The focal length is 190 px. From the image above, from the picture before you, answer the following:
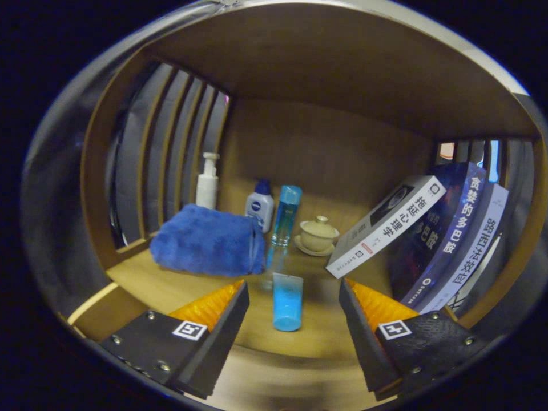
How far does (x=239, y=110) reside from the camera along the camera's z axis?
0.429 meters

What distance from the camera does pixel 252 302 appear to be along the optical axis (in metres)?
0.215

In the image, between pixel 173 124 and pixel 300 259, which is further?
pixel 300 259

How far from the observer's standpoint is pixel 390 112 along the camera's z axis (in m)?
0.282

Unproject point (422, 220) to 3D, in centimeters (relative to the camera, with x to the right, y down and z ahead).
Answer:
(25.7, 2.7, 25.1)

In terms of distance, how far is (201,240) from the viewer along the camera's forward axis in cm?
24.8

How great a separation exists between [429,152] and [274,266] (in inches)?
18.92

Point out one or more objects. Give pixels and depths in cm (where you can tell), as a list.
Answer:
- small translucent blue cup (287, 302): 18.9 cm
- wooden shelf (328, 63)
- wooden countertop (168, 288): 20.3 cm
- blue cap (263, 186): 40.7 cm
- tall blue bottle (287, 214): 37.2 cm
- folded blue towel (208, 241): 25.0 cm

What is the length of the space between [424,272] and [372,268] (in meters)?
0.163

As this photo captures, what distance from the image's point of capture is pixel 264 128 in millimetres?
427

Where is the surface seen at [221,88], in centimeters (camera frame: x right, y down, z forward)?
(-13.3, -30.9, 33.9)

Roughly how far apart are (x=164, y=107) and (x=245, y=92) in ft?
0.978

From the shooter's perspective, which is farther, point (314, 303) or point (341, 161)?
point (341, 161)

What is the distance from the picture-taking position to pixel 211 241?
251 millimetres

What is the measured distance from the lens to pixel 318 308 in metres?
0.215

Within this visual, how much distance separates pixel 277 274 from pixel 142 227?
9.57 inches

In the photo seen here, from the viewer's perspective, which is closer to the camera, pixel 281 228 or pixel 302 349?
pixel 302 349

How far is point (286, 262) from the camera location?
0.327 meters
